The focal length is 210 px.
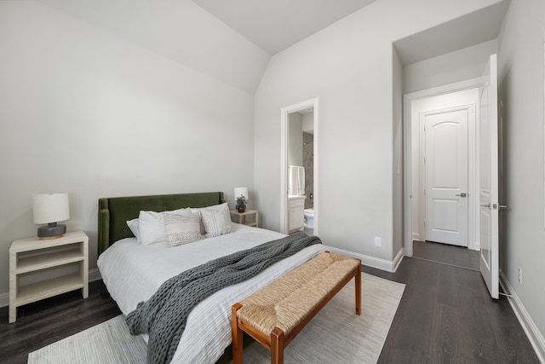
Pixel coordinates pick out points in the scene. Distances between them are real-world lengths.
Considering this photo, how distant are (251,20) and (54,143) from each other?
112 inches

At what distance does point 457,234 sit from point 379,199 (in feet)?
7.00

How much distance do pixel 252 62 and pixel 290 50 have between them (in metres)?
0.69

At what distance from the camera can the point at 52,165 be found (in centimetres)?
222

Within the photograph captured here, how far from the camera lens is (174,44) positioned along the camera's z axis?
2.96 metres

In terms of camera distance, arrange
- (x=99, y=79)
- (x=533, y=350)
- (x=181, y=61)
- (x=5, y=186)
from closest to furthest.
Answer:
(x=533, y=350) < (x=5, y=186) < (x=99, y=79) < (x=181, y=61)

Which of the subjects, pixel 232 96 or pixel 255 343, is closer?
pixel 255 343

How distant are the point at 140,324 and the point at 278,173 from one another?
2.90m

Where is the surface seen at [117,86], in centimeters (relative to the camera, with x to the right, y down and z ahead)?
(-188, -116, 261)

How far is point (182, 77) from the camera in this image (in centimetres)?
322

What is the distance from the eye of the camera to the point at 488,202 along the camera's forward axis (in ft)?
7.07

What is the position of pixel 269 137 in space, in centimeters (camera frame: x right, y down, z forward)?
(-6, -83, 404)

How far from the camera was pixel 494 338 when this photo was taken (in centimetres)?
158

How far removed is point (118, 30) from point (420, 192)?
17.1 ft

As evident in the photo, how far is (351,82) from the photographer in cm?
297

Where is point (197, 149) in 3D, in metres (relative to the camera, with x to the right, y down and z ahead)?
(-1.21, -0.52, 3.44)

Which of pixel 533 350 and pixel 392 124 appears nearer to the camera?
pixel 533 350

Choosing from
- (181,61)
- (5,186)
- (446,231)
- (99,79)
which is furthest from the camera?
(446,231)

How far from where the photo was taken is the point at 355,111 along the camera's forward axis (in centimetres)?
294

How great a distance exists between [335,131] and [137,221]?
281 centimetres

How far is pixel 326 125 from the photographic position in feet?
10.5

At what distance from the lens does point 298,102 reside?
355cm
